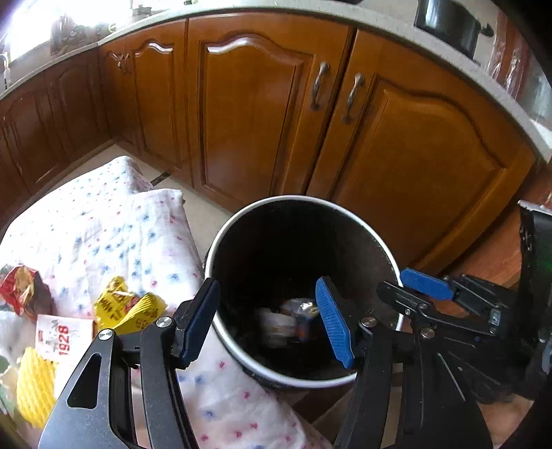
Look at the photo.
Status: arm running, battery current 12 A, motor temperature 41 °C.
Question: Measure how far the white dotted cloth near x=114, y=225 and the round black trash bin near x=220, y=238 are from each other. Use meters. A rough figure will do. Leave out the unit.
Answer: 0.15

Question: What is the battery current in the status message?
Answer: 12 A

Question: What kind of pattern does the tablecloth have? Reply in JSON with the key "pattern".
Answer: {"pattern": "small scattered print"}

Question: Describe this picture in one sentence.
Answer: A black gripper reaches in over a round container with a dark inside and a pale rim, beside a cloth-covered table with colourful packets, in a kitchen.

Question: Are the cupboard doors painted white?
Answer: No, the cupboard doors are brown wood.

